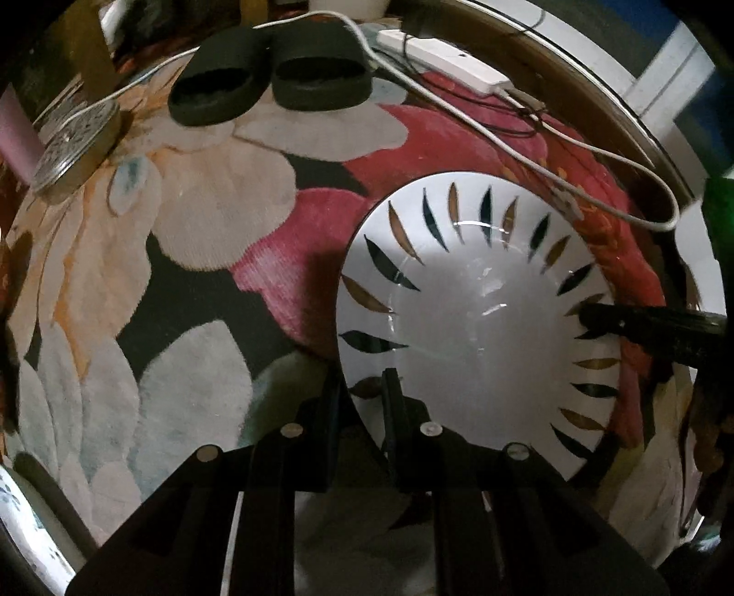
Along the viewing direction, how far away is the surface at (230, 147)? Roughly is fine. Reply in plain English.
Approximately 18 cm.

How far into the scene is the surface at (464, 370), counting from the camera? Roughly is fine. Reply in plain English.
15 cm from the camera.

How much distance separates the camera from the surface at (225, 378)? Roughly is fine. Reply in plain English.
The surface at (225, 378) sits about 13 cm away.

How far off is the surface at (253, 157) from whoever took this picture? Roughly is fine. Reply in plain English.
Approximately 18 cm.

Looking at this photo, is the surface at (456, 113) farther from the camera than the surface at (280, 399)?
yes

